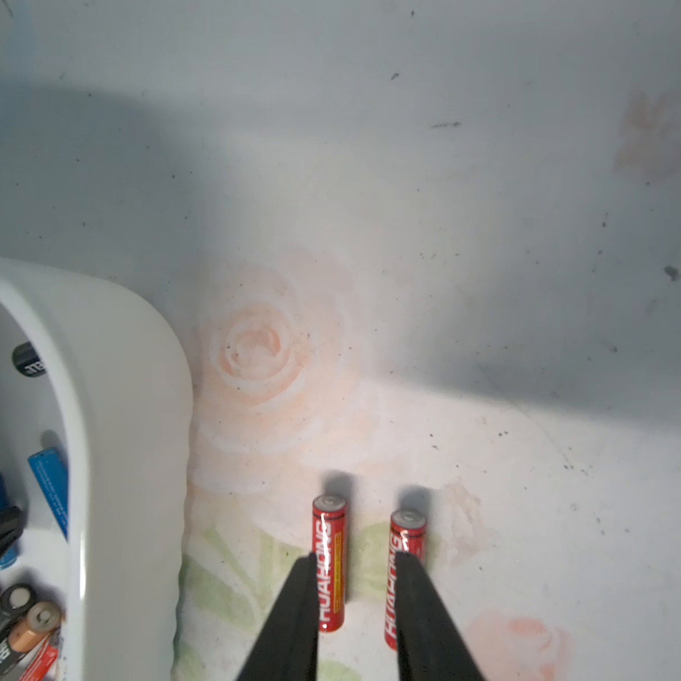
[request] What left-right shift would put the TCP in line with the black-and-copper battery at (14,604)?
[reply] 6.3 inches left, roughly.
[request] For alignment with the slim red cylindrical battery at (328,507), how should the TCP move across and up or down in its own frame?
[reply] Shift 0.2 inches left and 1.1 inches down.
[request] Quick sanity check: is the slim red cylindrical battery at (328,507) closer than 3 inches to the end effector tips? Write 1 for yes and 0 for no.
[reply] 1
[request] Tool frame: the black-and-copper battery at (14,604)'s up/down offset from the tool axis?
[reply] The black-and-copper battery at (14,604) is 3.8 inches down.
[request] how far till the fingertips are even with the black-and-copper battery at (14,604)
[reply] 1.9 inches forward.
